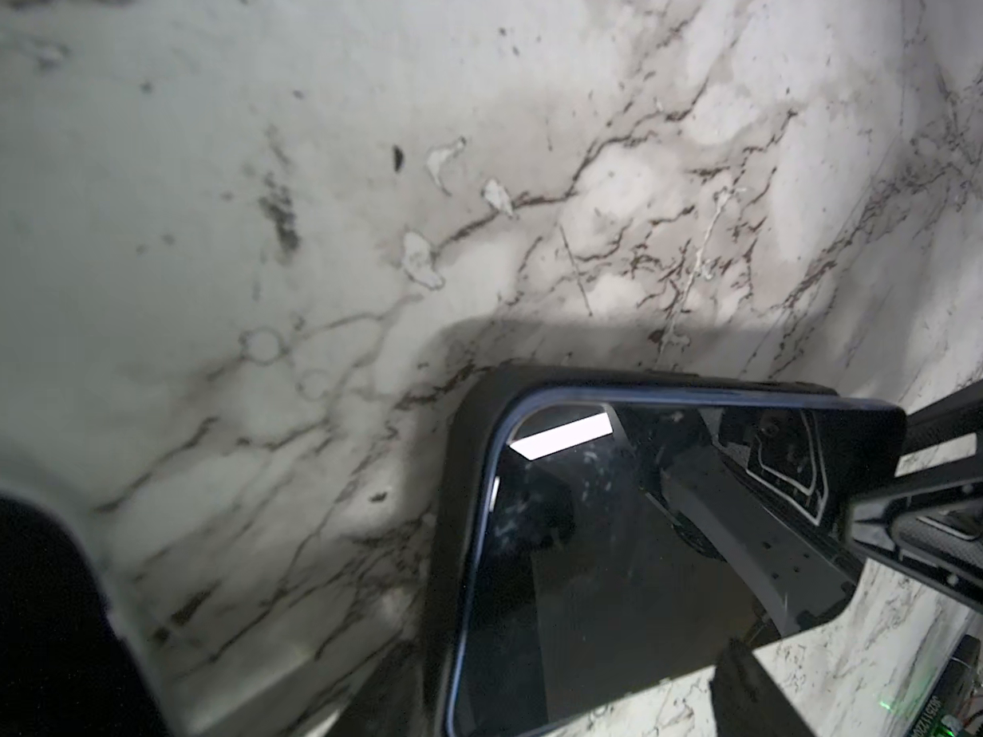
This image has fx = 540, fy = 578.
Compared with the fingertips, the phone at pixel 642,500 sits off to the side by 0.017 m to the right.
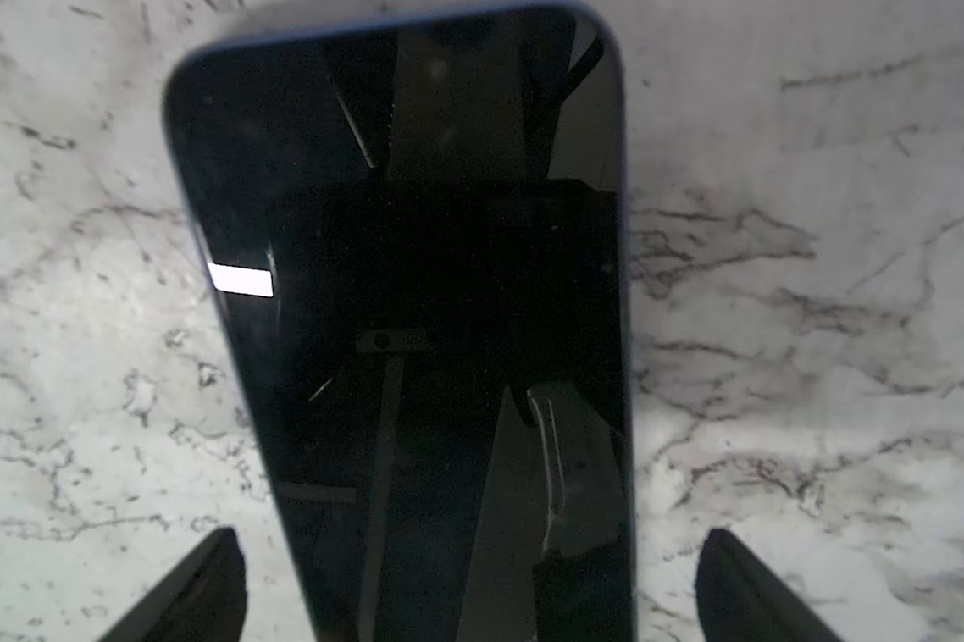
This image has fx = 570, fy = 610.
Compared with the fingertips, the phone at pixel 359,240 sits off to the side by 0.018 m to the left.
